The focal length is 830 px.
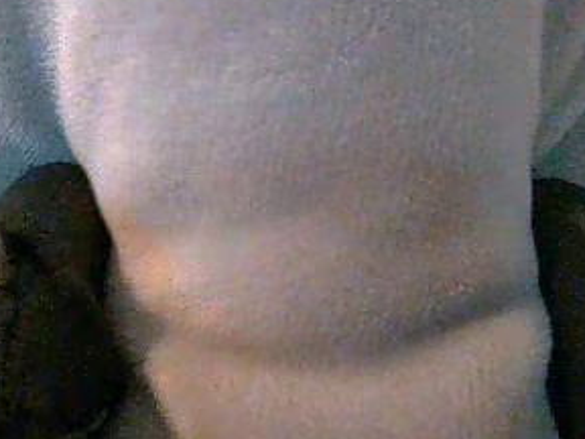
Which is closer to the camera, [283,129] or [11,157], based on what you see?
[283,129]

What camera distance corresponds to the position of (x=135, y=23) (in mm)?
68

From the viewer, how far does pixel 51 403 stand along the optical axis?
7.1 cm

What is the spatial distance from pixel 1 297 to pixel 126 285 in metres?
0.014

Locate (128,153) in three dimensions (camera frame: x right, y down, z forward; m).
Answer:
(-0.015, -0.006, 0.074)

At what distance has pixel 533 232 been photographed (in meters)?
0.082

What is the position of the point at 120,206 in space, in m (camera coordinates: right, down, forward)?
(-0.016, -0.001, 0.077)

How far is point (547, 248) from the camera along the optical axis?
0.081 m

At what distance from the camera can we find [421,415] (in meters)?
0.074

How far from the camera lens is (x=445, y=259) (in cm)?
7.4

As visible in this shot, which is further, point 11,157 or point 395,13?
point 11,157

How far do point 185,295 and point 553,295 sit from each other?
0.113ft

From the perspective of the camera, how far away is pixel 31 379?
6.9cm

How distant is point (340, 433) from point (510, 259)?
22mm

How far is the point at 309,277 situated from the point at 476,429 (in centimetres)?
1.9

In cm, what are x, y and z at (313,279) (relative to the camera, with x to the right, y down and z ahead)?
(0.2, 0.5, 7.3)

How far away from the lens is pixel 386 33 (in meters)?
0.065

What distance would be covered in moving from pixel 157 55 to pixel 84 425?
34 millimetres

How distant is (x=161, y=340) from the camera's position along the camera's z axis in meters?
0.080

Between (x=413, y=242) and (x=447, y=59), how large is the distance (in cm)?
1.6
